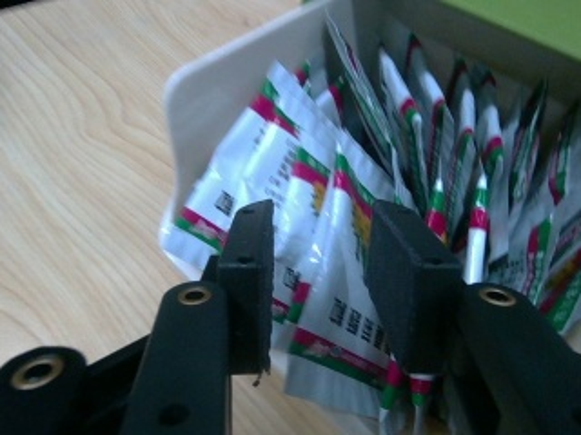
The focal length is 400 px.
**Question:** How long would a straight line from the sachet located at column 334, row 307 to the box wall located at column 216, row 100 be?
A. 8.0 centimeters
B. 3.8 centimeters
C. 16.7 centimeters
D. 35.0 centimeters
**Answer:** A. 8.0 centimeters

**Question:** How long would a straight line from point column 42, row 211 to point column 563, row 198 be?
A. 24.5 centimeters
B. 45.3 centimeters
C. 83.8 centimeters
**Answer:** A. 24.5 centimeters

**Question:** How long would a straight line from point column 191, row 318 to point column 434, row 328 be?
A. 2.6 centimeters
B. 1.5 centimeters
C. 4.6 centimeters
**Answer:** C. 4.6 centimeters

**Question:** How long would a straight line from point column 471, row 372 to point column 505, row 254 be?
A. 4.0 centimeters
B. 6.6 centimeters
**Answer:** B. 6.6 centimeters

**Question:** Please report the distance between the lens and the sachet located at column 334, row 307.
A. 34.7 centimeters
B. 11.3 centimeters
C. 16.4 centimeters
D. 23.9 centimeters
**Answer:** B. 11.3 centimeters

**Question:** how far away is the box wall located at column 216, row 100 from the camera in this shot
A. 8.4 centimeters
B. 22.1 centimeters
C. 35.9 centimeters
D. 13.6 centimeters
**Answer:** D. 13.6 centimeters

